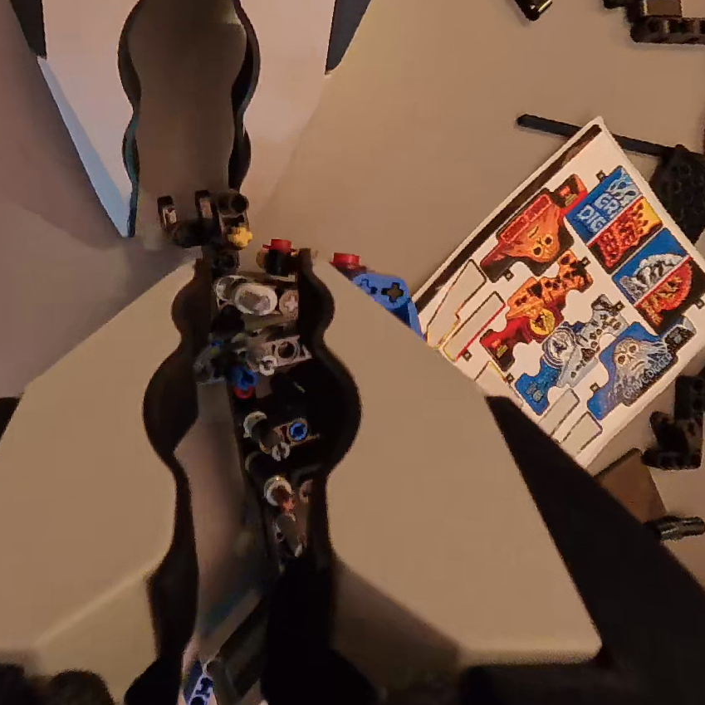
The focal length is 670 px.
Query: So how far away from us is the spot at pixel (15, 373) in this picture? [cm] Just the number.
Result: 20.1
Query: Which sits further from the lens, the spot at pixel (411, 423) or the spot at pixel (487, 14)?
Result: spot at pixel (487, 14)
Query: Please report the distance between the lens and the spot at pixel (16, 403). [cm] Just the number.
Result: 8.6
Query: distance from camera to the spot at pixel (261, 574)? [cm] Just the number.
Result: 23.9
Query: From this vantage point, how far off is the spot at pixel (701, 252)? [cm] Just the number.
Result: 31.7
